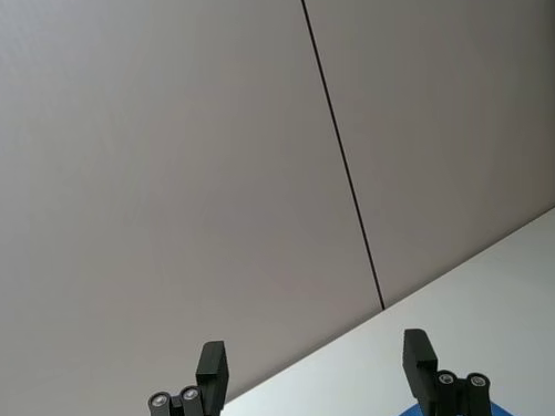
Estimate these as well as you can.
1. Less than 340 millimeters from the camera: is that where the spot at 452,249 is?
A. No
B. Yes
A. No
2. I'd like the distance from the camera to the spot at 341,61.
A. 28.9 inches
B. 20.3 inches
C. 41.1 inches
B. 20.3 inches
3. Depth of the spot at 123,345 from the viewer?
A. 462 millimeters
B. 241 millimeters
A. 462 millimeters
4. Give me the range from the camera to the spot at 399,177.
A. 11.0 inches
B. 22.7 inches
B. 22.7 inches
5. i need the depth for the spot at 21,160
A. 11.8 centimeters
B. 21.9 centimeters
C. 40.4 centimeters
C. 40.4 centimeters
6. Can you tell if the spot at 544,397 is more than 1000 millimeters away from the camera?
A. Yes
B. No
B. No
